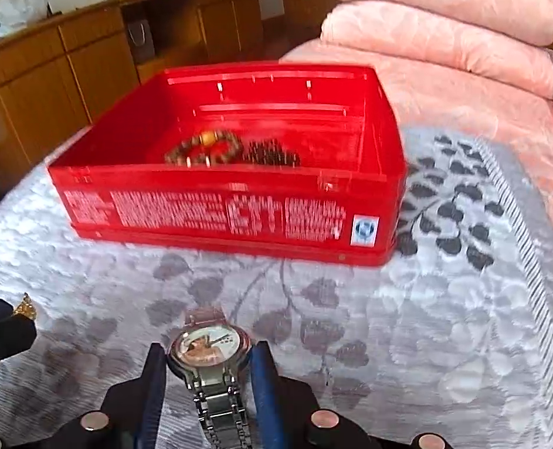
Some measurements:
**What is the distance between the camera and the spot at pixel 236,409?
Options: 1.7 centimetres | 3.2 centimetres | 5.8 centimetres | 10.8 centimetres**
10.8 centimetres

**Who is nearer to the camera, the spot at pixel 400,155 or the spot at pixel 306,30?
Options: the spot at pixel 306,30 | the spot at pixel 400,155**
the spot at pixel 400,155

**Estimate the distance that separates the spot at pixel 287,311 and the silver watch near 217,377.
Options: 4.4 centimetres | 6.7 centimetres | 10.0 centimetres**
10.0 centimetres

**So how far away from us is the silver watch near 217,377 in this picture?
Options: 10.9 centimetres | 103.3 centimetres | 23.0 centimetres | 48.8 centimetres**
10.9 centimetres

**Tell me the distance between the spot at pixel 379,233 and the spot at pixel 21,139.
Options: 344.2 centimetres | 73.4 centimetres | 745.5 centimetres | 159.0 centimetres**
159.0 centimetres

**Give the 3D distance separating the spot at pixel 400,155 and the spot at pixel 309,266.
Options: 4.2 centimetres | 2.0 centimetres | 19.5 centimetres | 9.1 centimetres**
9.1 centimetres

